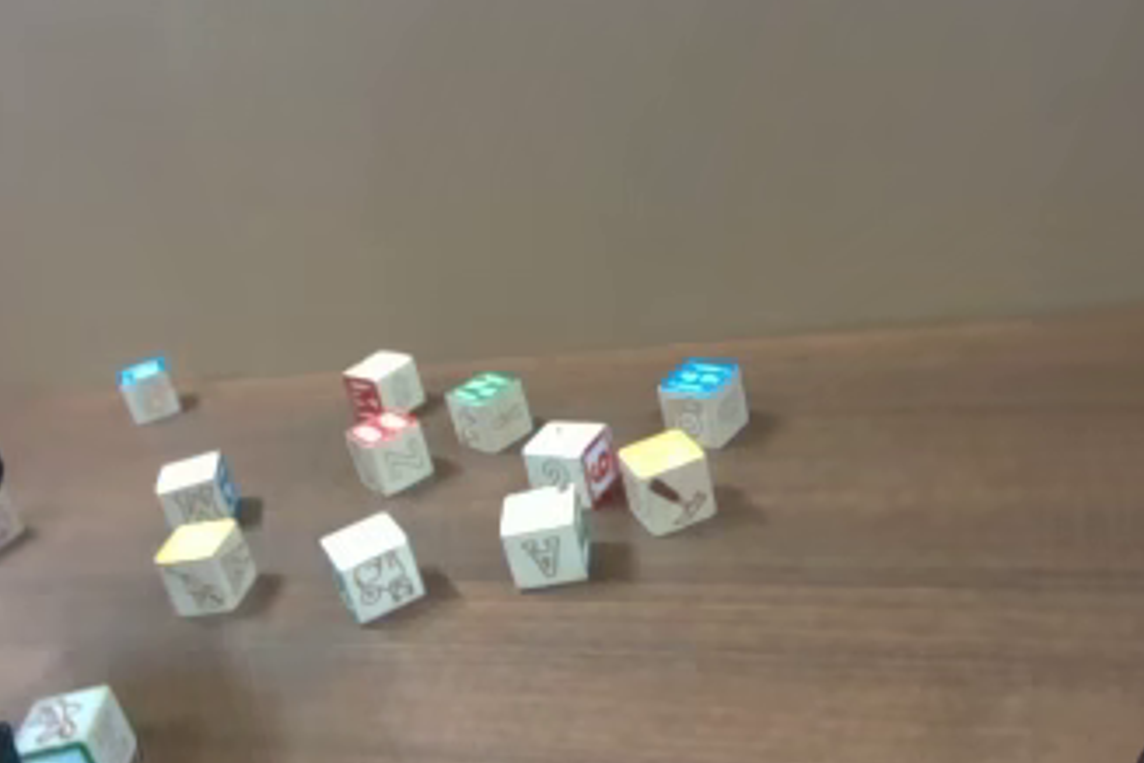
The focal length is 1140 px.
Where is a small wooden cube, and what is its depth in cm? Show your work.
Pixel: (666, 460)
Endpoints: (654, 439), (683, 526)
Apparent span = √((683 - 654)² + (526 - 439)²) = 92 px
Real span ≈ 3.8 cm
Depth = focal length · real span / apparent span = 1140 · 3.8 / 92 = 47.1 cm
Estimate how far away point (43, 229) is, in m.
0.756
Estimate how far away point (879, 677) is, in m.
0.368
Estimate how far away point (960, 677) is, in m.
0.358
